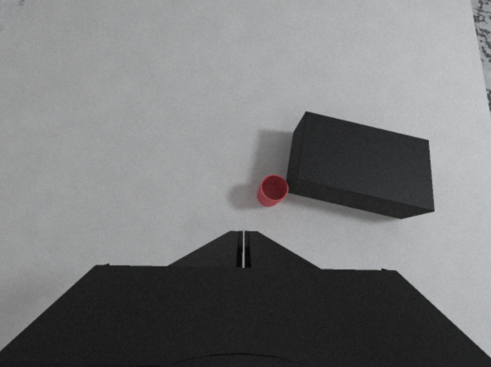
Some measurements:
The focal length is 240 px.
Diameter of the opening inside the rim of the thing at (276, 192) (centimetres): 3.0
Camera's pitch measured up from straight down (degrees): 19
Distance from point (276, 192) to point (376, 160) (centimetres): 12.5
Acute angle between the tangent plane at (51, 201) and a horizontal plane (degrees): 0
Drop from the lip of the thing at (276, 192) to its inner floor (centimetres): 3.2
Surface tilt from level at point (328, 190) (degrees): 89
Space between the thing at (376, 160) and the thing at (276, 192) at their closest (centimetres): 0.6
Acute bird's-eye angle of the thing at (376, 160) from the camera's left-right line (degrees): 12
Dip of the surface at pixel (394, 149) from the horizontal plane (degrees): 0
